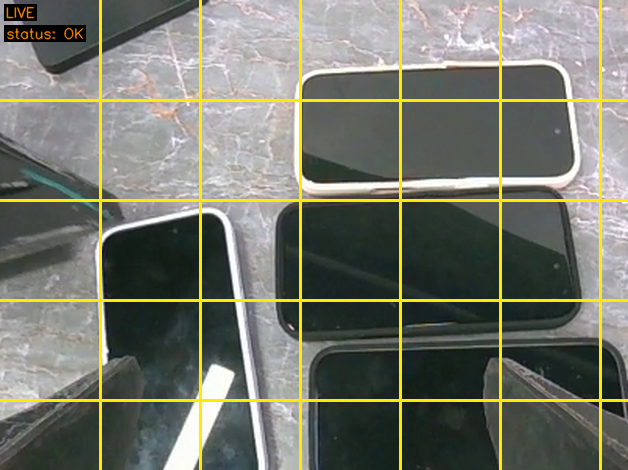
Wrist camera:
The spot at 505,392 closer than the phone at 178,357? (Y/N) Y
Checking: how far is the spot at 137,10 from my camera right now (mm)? 388 mm
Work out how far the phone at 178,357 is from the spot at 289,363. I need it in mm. 56 mm
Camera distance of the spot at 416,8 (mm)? 378 mm
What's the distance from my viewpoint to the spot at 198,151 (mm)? 357 mm
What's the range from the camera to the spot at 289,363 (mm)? 308 mm
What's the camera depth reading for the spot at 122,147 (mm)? 363 mm
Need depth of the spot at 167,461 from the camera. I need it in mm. 287 mm
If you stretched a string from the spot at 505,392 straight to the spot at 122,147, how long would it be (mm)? 292 mm
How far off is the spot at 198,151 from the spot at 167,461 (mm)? 172 mm
